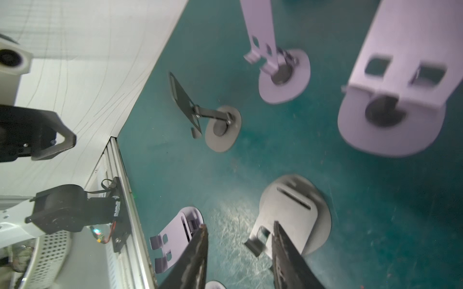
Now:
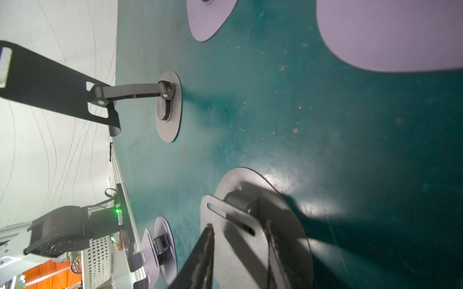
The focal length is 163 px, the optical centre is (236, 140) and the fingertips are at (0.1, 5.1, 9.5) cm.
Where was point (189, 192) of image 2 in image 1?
[234, 187]
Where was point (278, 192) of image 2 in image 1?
[319, 191]
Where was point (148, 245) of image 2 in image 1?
[180, 225]
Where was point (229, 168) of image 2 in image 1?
[280, 174]
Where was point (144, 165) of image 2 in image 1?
[175, 164]
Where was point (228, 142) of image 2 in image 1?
[278, 161]
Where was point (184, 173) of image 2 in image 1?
[232, 174]
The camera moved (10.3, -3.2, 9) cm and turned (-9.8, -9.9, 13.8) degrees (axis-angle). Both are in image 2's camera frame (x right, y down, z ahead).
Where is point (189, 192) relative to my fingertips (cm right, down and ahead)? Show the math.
Same point in image 1: (234, 187)
Lens distortion: small
Corrected for the turn = (234, 187) rotated by (9.8, 9.9, -13.8) degrees = (270, 154)
Shift in x = 270 - 189 = 81 px
Pixels from centre = 270 - 236 = 34 px
Depth = (focal length · move right - pixels from centre · move ahead) / shift = (163 · 10.3 - 34 · 9) / 81 = (1678.9 - 306) / 81 = 1372.9 / 81 = 16.9 cm
Right of the camera ≈ -5.0 cm
Down from the camera ≈ 5.0 cm
Offset = (right, down, depth) - fingertips = (-5.0, 5.0, 16.9) - (0.1, 5.1, 9.5) = (-5.1, -0.1, 7.4) cm
Would the fingertips close on that exact spot? no
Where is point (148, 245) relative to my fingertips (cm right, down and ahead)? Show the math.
Same point in image 1: (180, 225)
Lens distortion: small
Corrected for the turn = (180, 225) rotated by (9.8, 9.9, -13.8) degrees = (229, 197)
Shift in x = 229 - 148 = 81 px
Pixels from centre = 229 - 236 = -7 px
Depth = (focal length · move right - pixels from centre · move ahead) / shift = (163 · 10.3 - (-7) · 9) / 81 = (1678.9 - (-63)) / 81 = 1741.9 / 81 = 21.5 cm
Right of the camera ≈ -11.7 cm
Down from the camera ≈ 12.9 cm
Offset = (right, down, depth) - fingertips = (-11.7, 12.9, 21.5) - (0.1, 5.1, 9.5) = (-11.8, 7.8, 12.0) cm
Would the fingertips close on that exact spot? no
